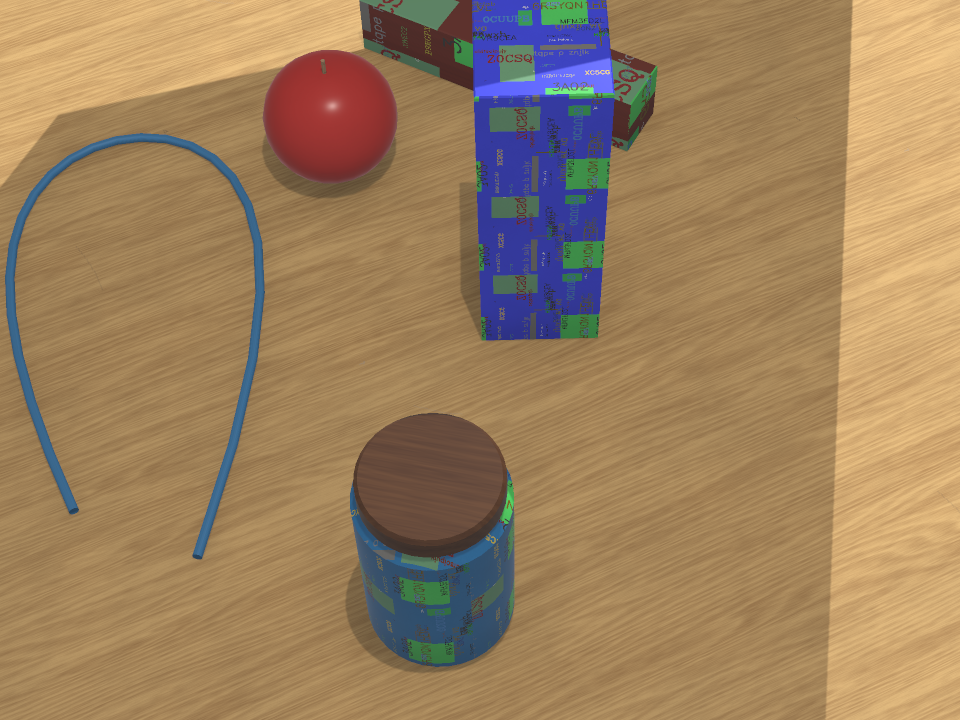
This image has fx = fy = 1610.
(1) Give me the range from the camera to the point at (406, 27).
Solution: 106.2 centimeters
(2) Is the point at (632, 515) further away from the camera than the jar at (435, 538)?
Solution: yes
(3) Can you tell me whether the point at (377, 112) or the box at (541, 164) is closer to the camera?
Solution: the box at (541, 164)
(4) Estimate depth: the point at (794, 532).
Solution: 88.2 centimeters
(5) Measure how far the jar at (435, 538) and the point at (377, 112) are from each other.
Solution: 34.6 centimeters
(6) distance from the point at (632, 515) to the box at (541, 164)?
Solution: 20.3 centimeters
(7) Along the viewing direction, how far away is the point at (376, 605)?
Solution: 80.8 centimeters
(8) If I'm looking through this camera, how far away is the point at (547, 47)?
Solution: 80.9 centimeters
